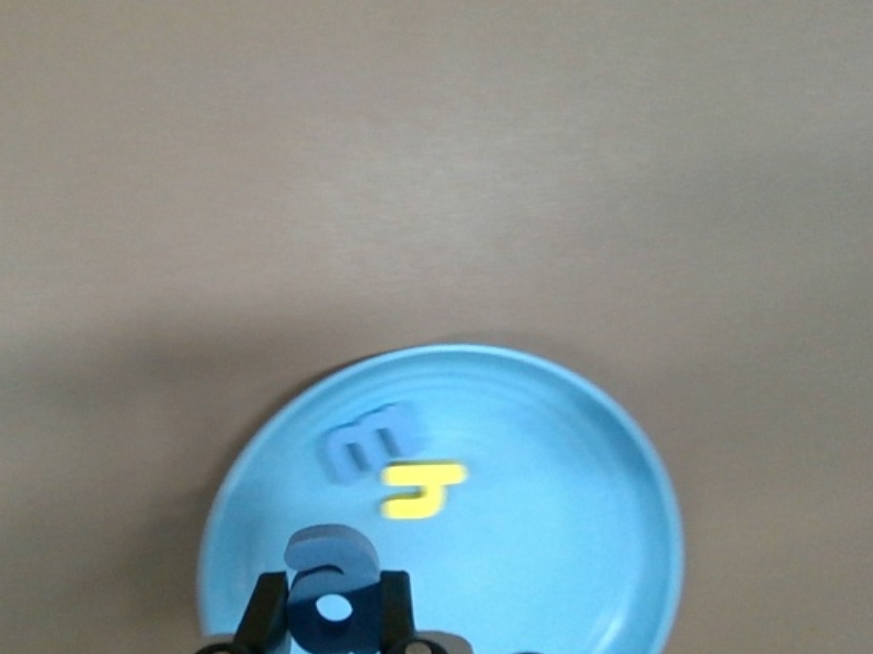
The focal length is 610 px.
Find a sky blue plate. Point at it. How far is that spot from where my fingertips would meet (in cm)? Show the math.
Where the fingertips would meet: pixel (333, 602), depth ~ 16.4 cm
Sky blue plate: pixel (550, 555), depth ~ 26.8 cm
Ahead = object depth - fingertip depth = 26.8 - 16.4 = 10.4 cm
Right of the fingertips ~ 8.9 cm
Down from the fingertips ~ 1.7 cm
Distance = sqrt(ahead**2 + right**2 + down**2) = sqrt(10.4**2 + 8.9**2 + 1.7**2) = 13.8 cm
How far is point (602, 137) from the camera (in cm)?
24.7
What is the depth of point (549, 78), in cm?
24.2
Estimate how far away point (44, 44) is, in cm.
22.4
